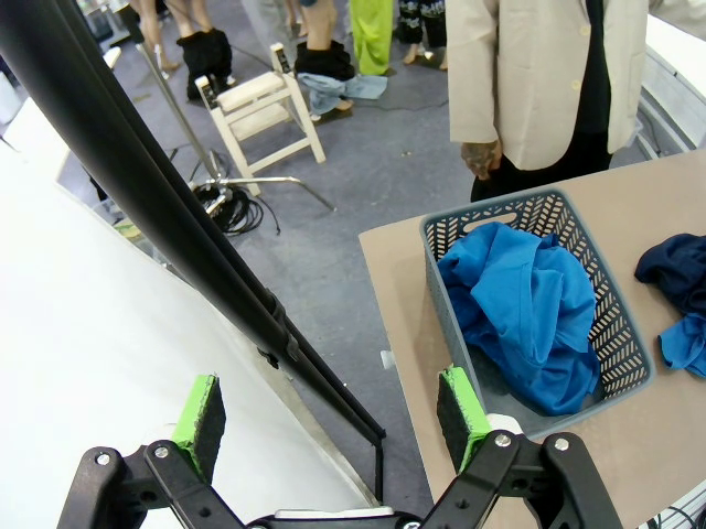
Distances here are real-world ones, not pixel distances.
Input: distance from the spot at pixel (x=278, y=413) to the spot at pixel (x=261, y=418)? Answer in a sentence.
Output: The distance from the spot at pixel (x=278, y=413) to the spot at pixel (x=261, y=418) is 6.7 inches.
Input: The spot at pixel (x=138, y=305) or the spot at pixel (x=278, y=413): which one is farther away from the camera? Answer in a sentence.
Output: Of the two, the spot at pixel (x=138, y=305) and the spot at pixel (x=278, y=413), the farther is the spot at pixel (x=278, y=413).
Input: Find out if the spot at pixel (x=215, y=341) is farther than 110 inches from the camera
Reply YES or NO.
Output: NO
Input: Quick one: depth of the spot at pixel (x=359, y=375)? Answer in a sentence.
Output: The estimated depth of the spot at pixel (x=359, y=375) from the camera is 56.0 inches.
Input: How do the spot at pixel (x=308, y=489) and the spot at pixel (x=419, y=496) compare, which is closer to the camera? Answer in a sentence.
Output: Weighing the spot at pixel (x=308, y=489) against the spot at pixel (x=419, y=496) for camera distance, the nearer is the spot at pixel (x=308, y=489).
